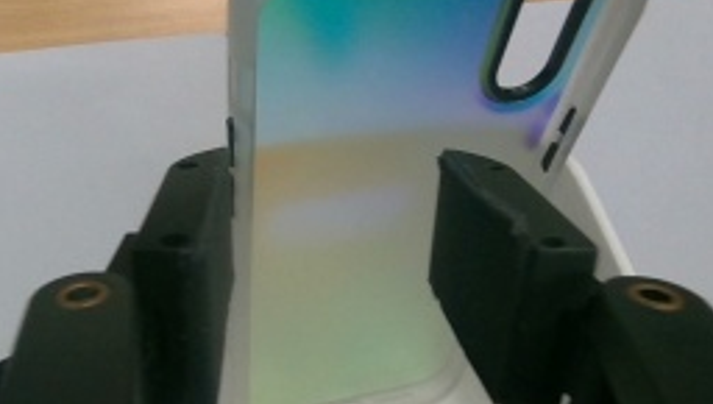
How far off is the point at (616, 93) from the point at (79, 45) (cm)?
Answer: 23.9
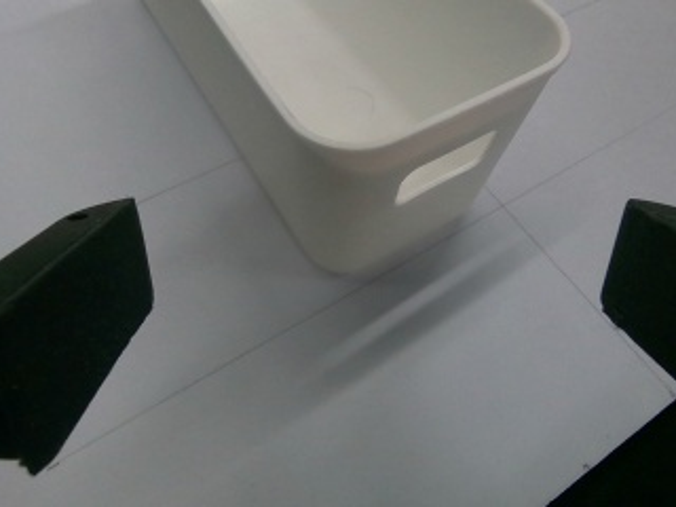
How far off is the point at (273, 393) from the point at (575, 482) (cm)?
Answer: 11.8
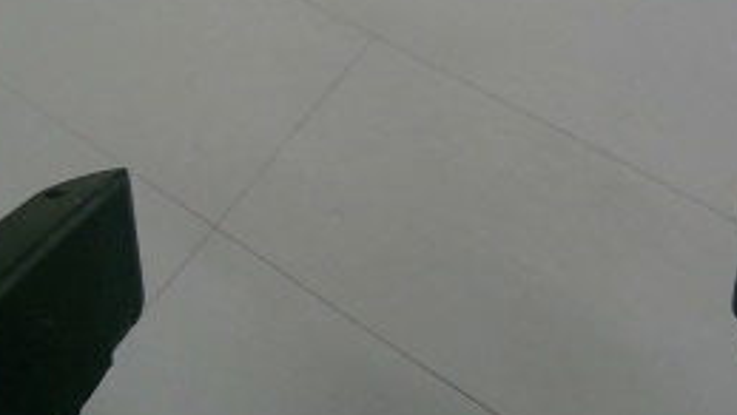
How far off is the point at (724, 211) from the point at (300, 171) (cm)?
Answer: 14.0
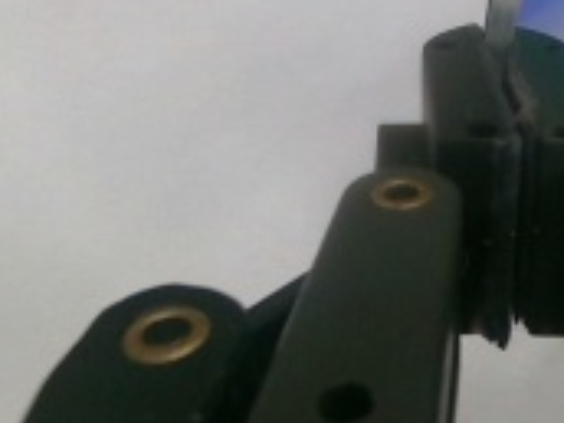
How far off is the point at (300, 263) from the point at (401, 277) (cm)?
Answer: 18.5
